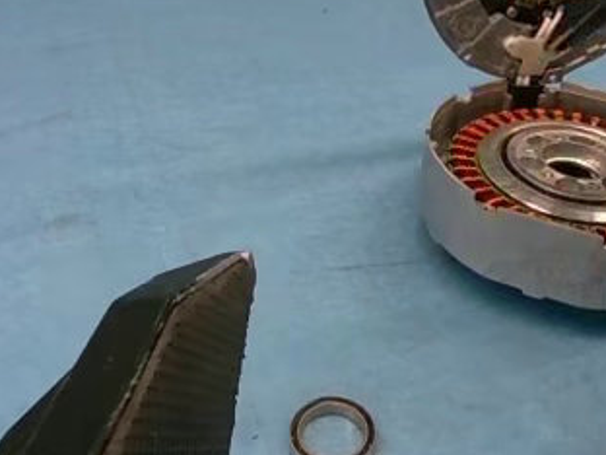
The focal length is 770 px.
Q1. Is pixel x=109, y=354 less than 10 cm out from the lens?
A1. yes

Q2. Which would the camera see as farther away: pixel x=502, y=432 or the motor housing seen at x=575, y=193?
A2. motor housing seen at x=575, y=193

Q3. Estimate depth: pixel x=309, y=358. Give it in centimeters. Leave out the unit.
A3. 20.1

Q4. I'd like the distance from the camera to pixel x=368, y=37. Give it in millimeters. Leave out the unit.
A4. 368

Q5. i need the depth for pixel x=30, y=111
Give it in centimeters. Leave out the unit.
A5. 29.4

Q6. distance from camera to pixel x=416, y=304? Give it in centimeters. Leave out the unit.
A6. 21.8

